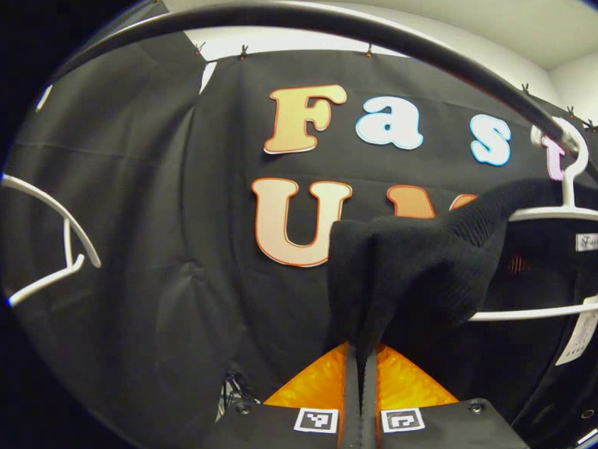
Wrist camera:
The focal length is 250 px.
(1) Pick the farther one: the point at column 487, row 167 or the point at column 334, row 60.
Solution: point at column 334, row 60
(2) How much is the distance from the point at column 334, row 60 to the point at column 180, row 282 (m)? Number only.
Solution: 1.110
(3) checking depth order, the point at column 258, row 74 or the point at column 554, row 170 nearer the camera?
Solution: point at column 554, row 170
